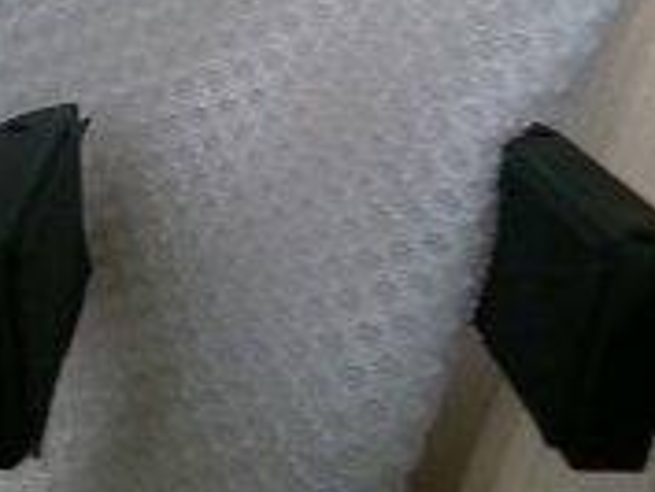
Input: Report the point-to-point distance between the spot at pixel (593, 112) and the spot at pixel (531, 249). (in centimetres) Return JSON.
Output: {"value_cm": 3.7}
Input: Give an estimate of the distance between the spot at pixel (5, 127) and the spot at pixel (623, 16). (in centimetres) Return JSON.
Output: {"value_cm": 8.7}
Input: Give me the difference in range between the spot at pixel (623, 16) and the spot at pixel (1, 201), the first being farther. (in centimetres) Return JSON.
Output: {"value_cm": 4.3}
Input: Compared with the spot at pixel (593, 112), is the spot at pixel (556, 216) farther from the camera? Return JSON.
Output: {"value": false}
Input: What is the depth value of the spot at pixel (5, 127) in centimetres? Return JSON.
Output: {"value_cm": 9.2}
Input: What's the camera depth reading for the spot at pixel (531, 249) in centimetres? Return JSON.
Output: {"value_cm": 9.0}
Input: What's the z-distance of the spot at pixel (357, 16) from the camera in centimetres? Return JSON.
Output: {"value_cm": 10.2}
